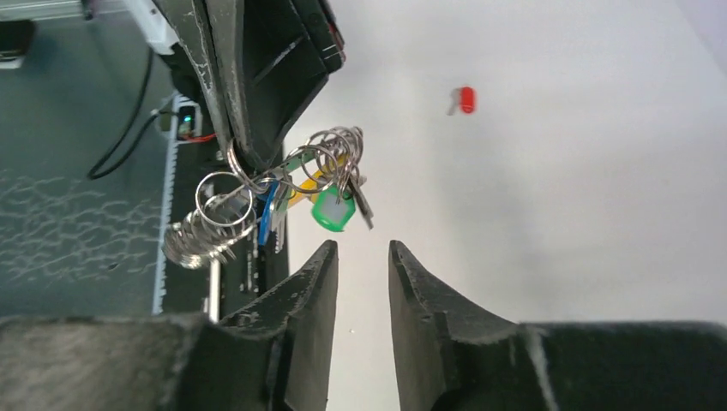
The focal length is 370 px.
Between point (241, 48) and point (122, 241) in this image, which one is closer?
point (241, 48)

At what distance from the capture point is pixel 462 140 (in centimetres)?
54.0

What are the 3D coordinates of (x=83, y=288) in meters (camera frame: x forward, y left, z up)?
(0.459, 0.357, -0.104)

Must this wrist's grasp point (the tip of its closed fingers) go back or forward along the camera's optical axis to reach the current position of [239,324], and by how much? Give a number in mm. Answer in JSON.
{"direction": "back", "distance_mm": 79}

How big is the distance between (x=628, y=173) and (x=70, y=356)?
62.4cm

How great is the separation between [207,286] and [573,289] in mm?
452

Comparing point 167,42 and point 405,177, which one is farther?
point 405,177

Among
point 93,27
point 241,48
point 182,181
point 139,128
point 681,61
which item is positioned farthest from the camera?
point 93,27

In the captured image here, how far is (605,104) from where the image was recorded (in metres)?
0.561

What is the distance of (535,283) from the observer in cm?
45.4

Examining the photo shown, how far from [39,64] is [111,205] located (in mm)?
322

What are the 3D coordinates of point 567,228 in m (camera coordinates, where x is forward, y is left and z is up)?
(0.482, -0.265, -0.030)

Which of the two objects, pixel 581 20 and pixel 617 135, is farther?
pixel 581 20

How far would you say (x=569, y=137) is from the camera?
0.539m

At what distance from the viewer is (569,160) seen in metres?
0.523

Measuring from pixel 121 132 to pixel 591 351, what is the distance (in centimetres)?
66.3

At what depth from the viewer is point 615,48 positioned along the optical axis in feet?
1.985

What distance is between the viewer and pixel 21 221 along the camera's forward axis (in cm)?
49.9

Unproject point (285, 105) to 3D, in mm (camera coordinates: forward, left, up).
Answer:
(166, 36, 45)

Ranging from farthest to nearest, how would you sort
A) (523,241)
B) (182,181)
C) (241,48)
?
1. (182,181)
2. (523,241)
3. (241,48)

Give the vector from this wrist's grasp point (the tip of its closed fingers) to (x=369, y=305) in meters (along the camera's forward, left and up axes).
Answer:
(0.299, -0.006, -0.104)

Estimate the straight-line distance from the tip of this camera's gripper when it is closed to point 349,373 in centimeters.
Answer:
32.2

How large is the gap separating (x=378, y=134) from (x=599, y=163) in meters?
0.318

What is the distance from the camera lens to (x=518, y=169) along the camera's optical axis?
20.43 inches

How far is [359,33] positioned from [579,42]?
36.9 cm

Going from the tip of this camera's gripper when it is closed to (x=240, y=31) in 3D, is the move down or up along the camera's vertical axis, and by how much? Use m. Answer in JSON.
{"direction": "up", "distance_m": 0.083}

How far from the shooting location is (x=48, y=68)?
0.608 m
